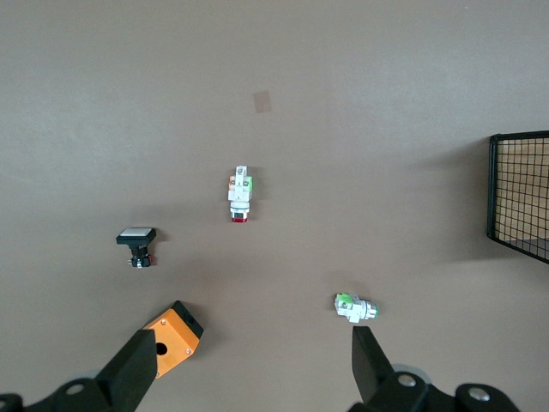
Question: camera to point (345, 185) distance pls
No need to be exact.
Answer: 507 mm.

Question: In three-dimensional space, how far apart are point (161, 25) and point (525, 87)? No need to be exact.
Answer: 530 mm.

Question: Given 270 mm, is point (161, 25) nearer the camera than that?
Answer: No.

Question: Please report the distance between the lens and point (283, 190). No need to be exact.
Answer: 511 mm.

